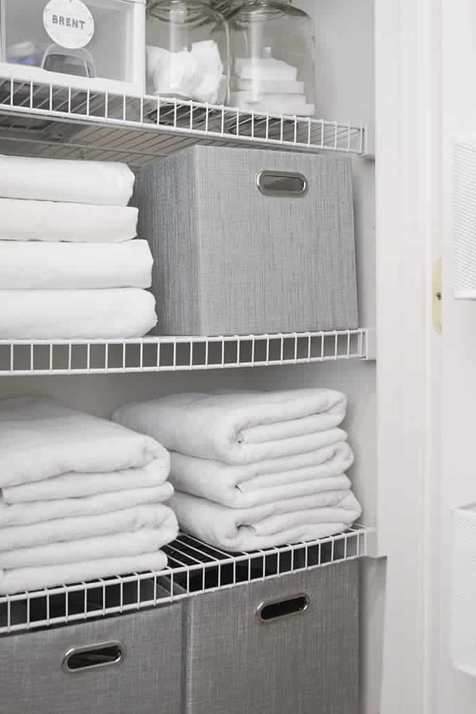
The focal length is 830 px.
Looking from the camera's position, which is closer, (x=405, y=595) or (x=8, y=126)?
(x=405, y=595)

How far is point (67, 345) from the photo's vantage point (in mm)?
1273

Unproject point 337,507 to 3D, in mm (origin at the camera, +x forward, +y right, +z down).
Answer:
(1330, 158, 240)

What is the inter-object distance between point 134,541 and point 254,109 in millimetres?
667

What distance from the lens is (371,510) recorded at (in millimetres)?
1371

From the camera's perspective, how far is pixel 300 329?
1.26 m

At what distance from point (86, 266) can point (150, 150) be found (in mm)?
419

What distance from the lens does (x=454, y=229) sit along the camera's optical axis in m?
0.91

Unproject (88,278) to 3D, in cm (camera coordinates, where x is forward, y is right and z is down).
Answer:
(111, -20, -11)

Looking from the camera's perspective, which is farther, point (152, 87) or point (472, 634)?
point (152, 87)

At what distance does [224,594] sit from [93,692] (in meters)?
0.22

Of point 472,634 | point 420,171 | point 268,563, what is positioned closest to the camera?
point 472,634

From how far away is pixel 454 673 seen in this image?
1.03 meters

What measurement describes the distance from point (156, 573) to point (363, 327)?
529 mm

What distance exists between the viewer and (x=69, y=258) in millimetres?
1092

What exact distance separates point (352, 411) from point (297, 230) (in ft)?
1.10

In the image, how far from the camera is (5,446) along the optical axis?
1076 millimetres

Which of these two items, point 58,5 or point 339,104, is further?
point 339,104

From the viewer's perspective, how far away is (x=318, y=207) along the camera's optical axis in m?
1.28

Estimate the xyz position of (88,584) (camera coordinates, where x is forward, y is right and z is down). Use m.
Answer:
(1.07, -0.19, 0.30)

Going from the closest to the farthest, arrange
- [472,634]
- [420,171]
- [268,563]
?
1. [472,634]
2. [420,171]
3. [268,563]

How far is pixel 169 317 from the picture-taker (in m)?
1.24

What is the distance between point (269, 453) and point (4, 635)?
448 millimetres
